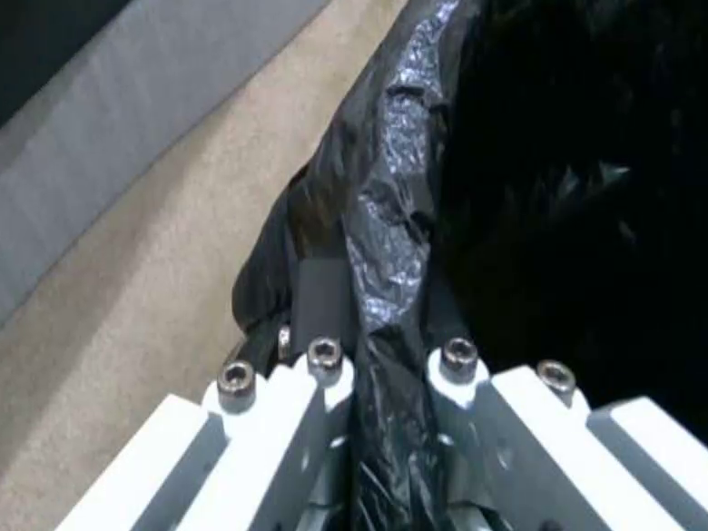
From where the picture was taken, the trash bin seen at (577, 151) is about 8.5 inches away.
The z-distance from the camera to the spot at pixel (83, 471) is 16.8 inches.
Between the spot at pixel (90, 415) and the spot at pixel (357, 165), the one more in the foreground is the spot at pixel (357, 165).
From where the picture was taken, the spot at pixel (341, 374) is about 3.8 inches away.
